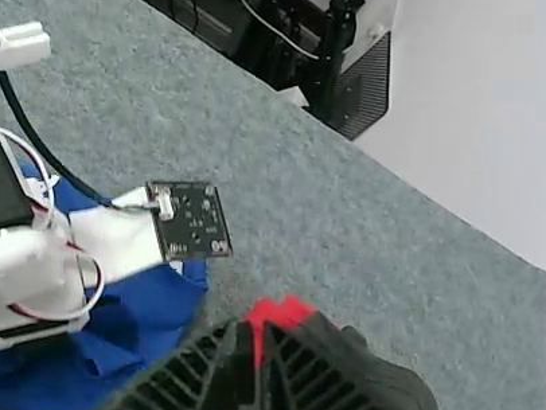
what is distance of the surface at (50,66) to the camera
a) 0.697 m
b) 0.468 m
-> b) 0.468 m
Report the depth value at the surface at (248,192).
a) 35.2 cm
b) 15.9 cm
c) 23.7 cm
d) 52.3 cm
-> d) 52.3 cm
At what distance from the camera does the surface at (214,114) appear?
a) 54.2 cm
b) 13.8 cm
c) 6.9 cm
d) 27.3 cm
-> a) 54.2 cm
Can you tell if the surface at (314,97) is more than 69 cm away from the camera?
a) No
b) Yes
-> b) Yes
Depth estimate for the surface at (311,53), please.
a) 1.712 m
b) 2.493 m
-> a) 1.712 m
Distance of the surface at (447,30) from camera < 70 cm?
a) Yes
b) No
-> b) No
